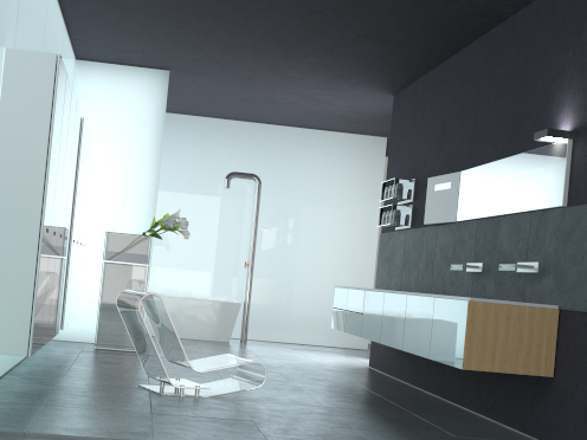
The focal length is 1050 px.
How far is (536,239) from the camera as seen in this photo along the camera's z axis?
8784 millimetres

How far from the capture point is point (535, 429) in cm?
841

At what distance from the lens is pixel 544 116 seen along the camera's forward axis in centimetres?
895

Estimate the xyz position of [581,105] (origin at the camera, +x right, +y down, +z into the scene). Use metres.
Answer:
(2.23, -0.88, 8.21)

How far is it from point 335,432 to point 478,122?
4.28 metres

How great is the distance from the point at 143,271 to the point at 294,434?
6.29 m

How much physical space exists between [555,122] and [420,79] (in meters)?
4.73

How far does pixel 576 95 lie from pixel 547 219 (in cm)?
102

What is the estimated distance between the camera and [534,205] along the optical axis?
8865 millimetres

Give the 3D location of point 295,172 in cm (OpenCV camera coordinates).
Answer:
(3, -83, 1834)

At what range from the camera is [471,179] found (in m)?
10.7

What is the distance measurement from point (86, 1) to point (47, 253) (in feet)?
12.5

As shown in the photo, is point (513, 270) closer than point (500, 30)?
Yes

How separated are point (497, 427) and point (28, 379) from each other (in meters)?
4.11

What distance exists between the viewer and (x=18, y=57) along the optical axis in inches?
300

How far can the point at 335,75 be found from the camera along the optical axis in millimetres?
13628

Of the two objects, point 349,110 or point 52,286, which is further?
point 349,110

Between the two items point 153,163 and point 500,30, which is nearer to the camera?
point 500,30

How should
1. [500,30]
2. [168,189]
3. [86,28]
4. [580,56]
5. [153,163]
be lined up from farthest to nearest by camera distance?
[168,189]
[153,163]
[86,28]
[500,30]
[580,56]

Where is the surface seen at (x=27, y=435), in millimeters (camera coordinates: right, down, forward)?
(-1635, 1329, 6388)

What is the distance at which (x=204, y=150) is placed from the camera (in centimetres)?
1813

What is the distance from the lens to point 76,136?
10.0m

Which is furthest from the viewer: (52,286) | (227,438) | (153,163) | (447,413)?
(153,163)
